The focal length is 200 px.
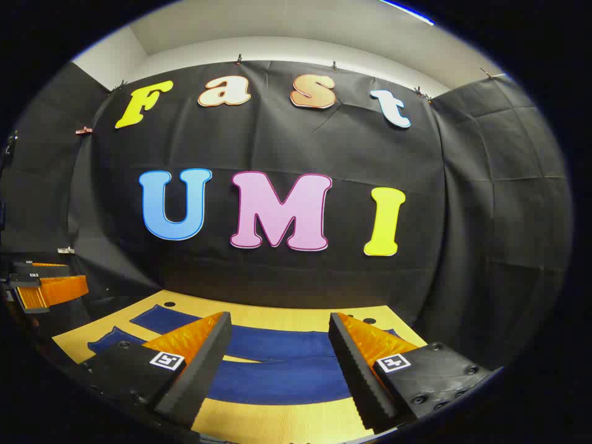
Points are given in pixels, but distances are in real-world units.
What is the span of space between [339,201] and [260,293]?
54.2 centimetres

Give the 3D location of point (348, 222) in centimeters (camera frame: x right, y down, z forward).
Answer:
(21.0, 0.4, 77.2)

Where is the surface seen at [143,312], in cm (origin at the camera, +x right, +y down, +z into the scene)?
(-60.0, 41.2, 54.2)

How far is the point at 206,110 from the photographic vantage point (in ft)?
2.215

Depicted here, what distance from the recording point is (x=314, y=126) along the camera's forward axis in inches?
29.31

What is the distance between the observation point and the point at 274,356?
1.508 ft

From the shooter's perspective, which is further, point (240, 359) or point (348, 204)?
point (348, 204)

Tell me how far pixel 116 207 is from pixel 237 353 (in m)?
0.885

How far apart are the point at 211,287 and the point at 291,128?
0.839 m

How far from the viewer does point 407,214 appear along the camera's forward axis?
81.5 cm

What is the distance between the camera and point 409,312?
88.6 centimetres

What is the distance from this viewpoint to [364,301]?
0.838m

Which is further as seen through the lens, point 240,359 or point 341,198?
point 341,198

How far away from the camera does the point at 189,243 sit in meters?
0.726

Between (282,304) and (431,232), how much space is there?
0.840 metres

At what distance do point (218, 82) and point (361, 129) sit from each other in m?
0.711

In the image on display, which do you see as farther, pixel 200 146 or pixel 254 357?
pixel 200 146

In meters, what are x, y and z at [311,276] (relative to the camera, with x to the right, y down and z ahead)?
(0.065, 0.254, 0.788)

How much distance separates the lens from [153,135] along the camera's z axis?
2.145ft

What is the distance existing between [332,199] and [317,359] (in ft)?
2.085

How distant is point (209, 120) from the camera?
0.683 metres
